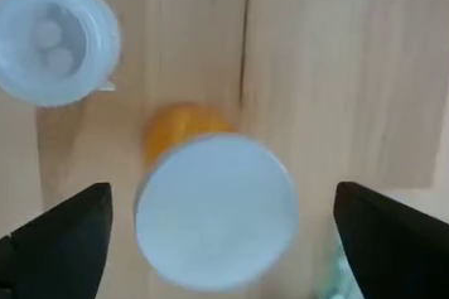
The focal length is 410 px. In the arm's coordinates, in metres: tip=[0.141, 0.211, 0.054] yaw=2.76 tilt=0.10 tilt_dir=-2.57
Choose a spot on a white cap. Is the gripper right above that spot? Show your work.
White cap: pixel (217, 213)
Spot straight below the gripper: (222, 166)
Error right in the picture ≈ -0.001 m
Error up in the picture ≈ -0.016 m
Picture right, in the arm's axes = (cos(yaw), sin(yaw)) = (cos(2.76), sin(2.76)) = (-0.928, 0.372)
Picture up, in the arm's axes = (-sin(yaw), cos(yaw)) = (-0.372, -0.928)
Move = error right * picture right + error up * picture up = -0.001 * (-0.928, 0.372) + (-0.016) * (-0.372, -0.928) = (0.007, 0.014) m
New position = tip + move = (0.141, 0.211) + (0.007, 0.014) = (0.148, 0.225) m
Length of the move = sqrt(0.007^2 + 0.014^2) = 0.016 m
Lined up (within 0.02 m)? 0.016 < 0.02, so yes
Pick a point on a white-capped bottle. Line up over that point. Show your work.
White-capped bottle: pixel (48, 39)
Spot straight below the gripper: (222, 166)
Error right in the picture ≈ -0.053 m
Error up in the picture ≈ 0.041 m
Picture right, in the arm's axes = (cos(yaw), sin(yaw)) = (cos(2.76), sin(2.76)) = (-0.928, 0.372)
Picture up, in the arm's axes = (-sin(yaw), cos(yaw)) = (-0.372, -0.928)
Move = error right * picture right + error up * picture up = -0.053 * (-0.928, 0.372) + 0.041 * (-0.372, -0.928) = (0.034, -0.058) m
New position = tip + move = (0.141, 0.211) + (0.034, -0.058) = (0.175, 0.153) m
Length of the move = sqrt(0.034^2 + (-0.058)^2) = 0.067 m
Lined up before moving (within 0.02 m)? 0.067 >= 0.02, so no
